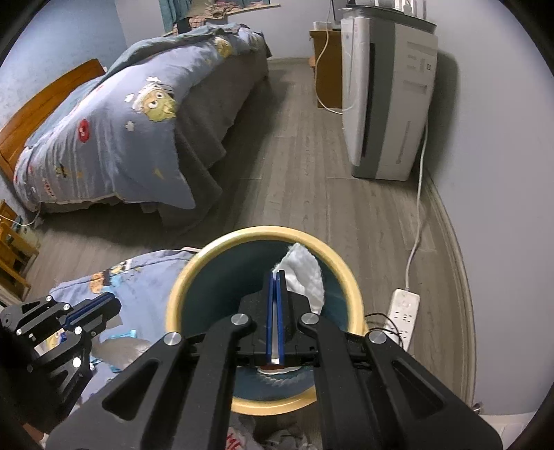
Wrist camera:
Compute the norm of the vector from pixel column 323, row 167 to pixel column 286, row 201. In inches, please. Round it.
9 in.
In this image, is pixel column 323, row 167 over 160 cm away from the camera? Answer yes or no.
No.
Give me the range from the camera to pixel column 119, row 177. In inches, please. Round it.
18 in.
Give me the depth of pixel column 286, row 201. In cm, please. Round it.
70 cm.
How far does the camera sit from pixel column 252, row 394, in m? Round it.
0.21 m.
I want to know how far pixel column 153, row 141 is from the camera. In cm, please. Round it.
38 cm.
